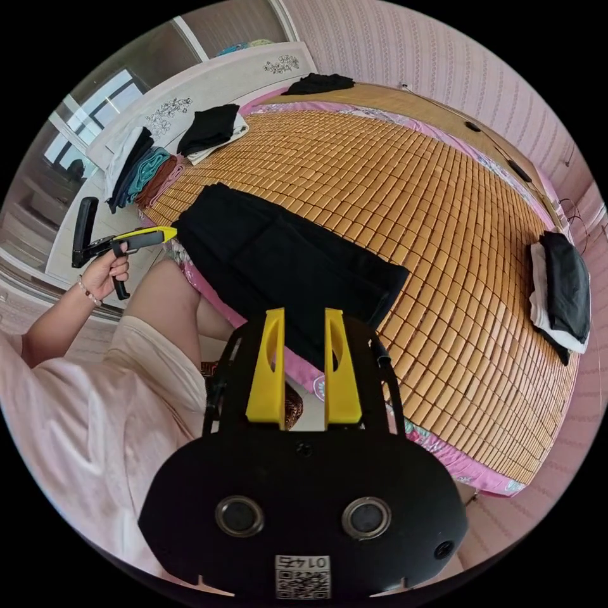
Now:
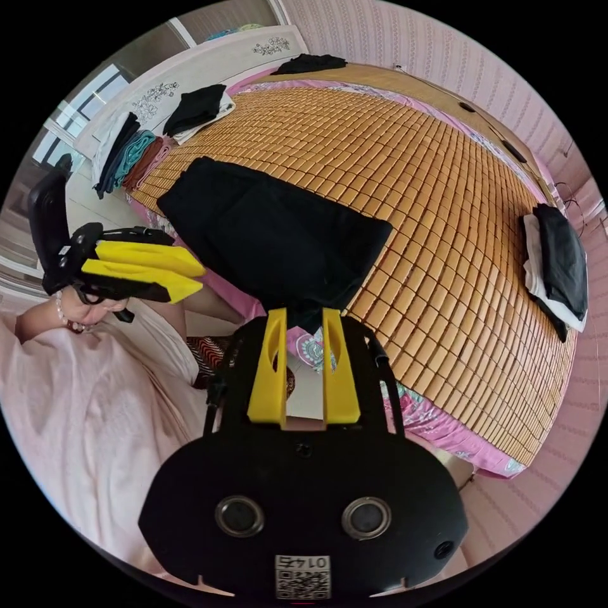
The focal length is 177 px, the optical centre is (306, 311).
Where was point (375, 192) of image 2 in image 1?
[391, 232]
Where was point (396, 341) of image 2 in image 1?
[408, 382]
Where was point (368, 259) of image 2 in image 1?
[385, 304]
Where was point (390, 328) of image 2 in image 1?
[403, 371]
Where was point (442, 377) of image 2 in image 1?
[448, 414]
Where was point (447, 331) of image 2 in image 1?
[455, 371]
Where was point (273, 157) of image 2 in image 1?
[290, 189]
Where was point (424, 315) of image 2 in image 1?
[435, 357]
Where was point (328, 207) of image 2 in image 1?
[346, 248]
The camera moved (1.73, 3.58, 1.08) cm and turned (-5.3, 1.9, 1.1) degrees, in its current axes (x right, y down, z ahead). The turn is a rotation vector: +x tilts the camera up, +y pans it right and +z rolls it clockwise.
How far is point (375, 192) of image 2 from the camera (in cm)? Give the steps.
Match in image 1: (391, 232)
Lens distortion: too large to triangulate
Depth by eye ~ 23.3 cm
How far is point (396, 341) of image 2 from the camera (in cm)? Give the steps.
Match in image 1: (408, 382)
Lens distortion: too large to triangulate
Depth by eye ~ 20.4 cm
